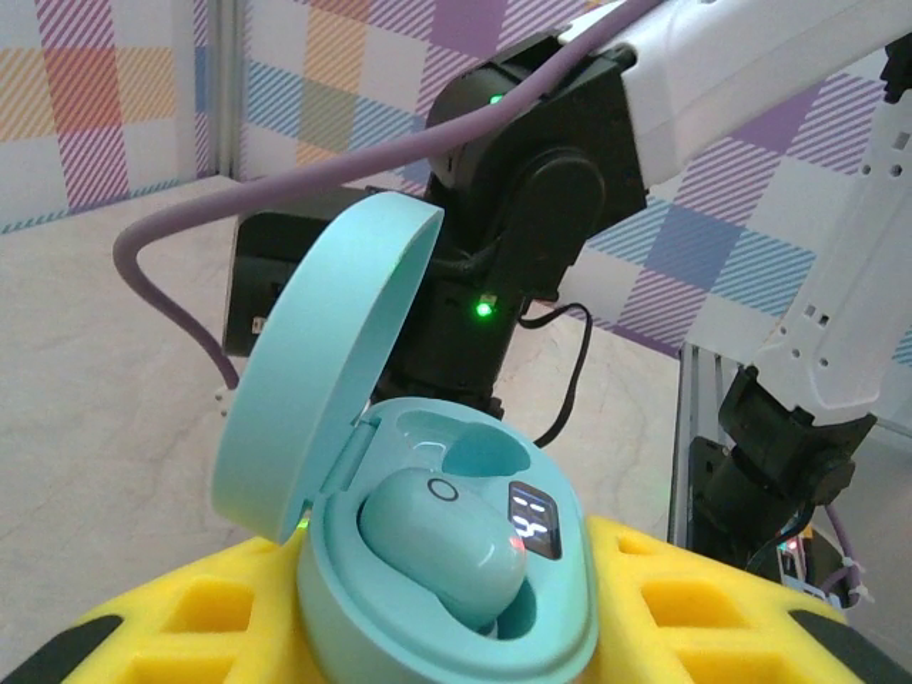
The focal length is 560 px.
Q1. Estimate the offset from the camera to the lid in centimeters, expressed along x forward, y left, z up.
A1. [6.6, 1.4, 0.0]

Q2. Could you estimate the x, y, z coordinates of the small glossy black display relative to the camera? I'd like them in centimeters, and the axes are x forward, y left, z up.
A2. [8.4, -1.3, -2.5]

Q3. Locate the tiny light-blue rounded earbud in 3D relative to the camera. Output x, y, z in centimeters, where the axes are x forward, y left, z up.
A3. [6.8, 0.2, -2.3]

